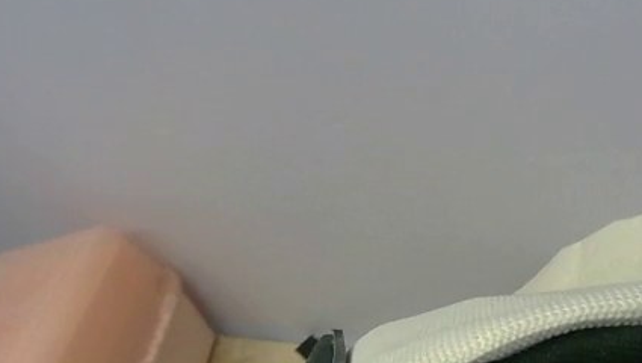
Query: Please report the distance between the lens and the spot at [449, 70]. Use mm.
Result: I'd estimate 397mm.
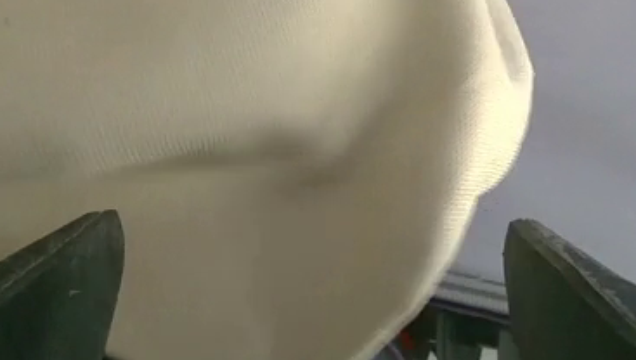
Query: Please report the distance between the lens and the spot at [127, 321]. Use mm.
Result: I'd estimate 188mm.
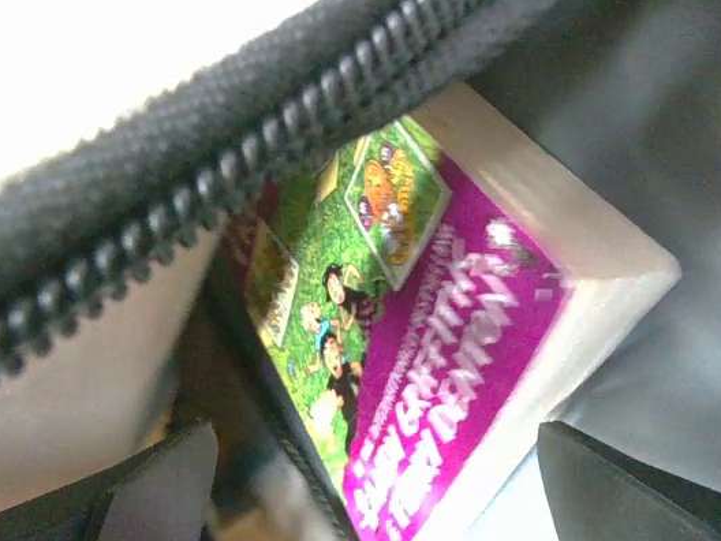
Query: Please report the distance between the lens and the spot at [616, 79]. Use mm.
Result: I'd estimate 171mm.
